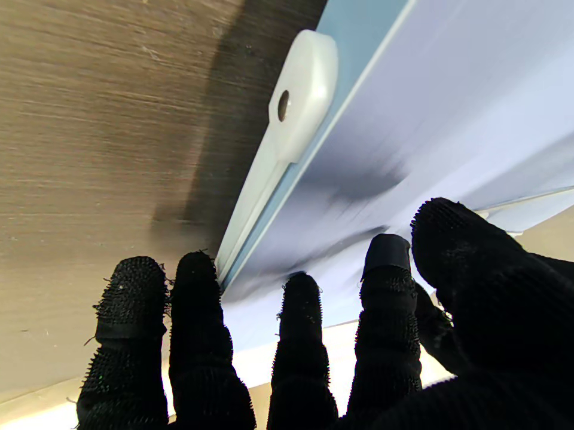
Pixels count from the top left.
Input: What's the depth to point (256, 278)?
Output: It's 135 mm away.
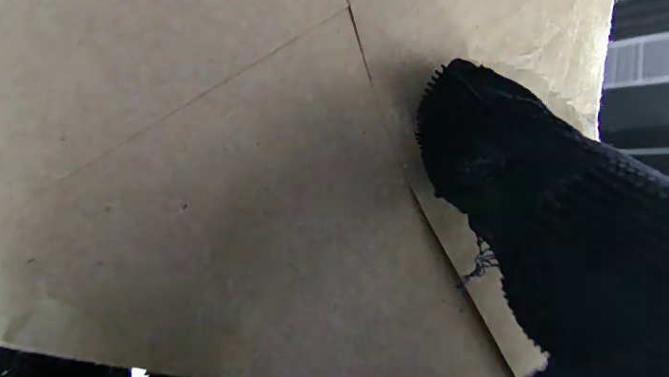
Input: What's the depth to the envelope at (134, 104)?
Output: It's 87 mm away.
